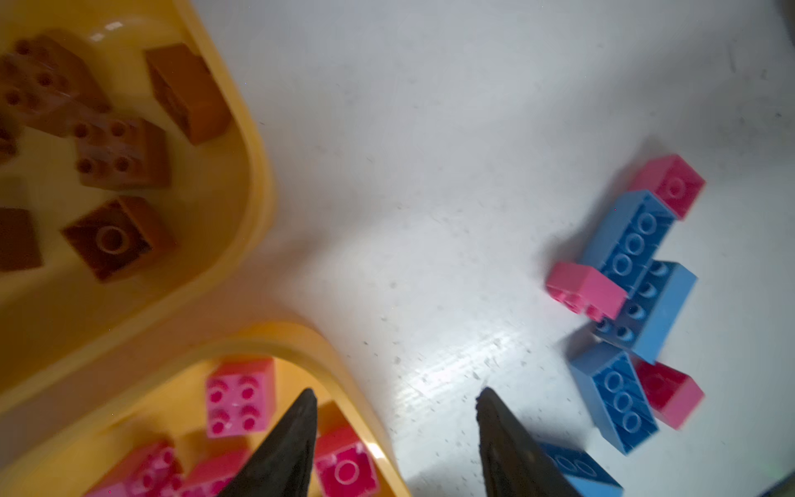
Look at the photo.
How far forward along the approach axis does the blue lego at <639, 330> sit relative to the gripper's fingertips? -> 3.0 inches
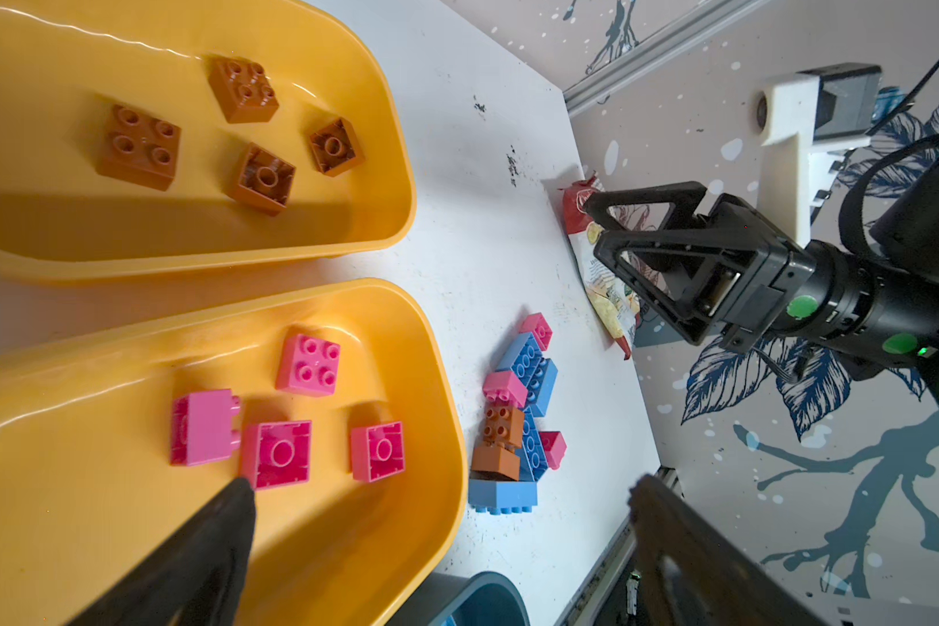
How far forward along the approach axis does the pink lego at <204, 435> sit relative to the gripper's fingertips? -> 2.8 inches
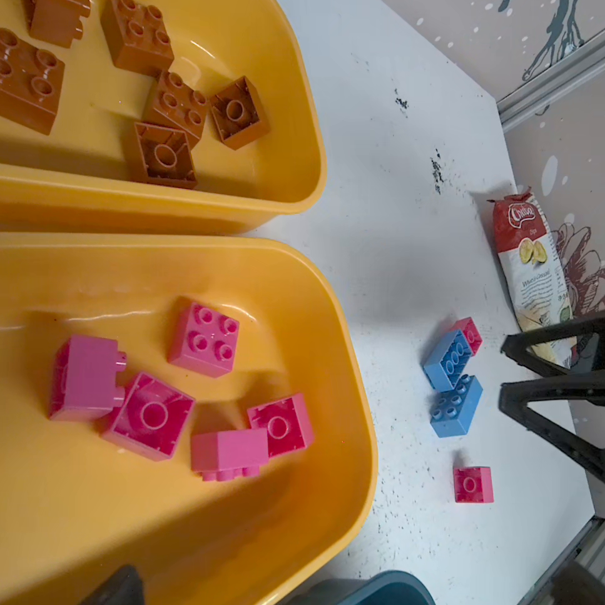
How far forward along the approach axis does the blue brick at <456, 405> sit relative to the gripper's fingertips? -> 11.1 inches
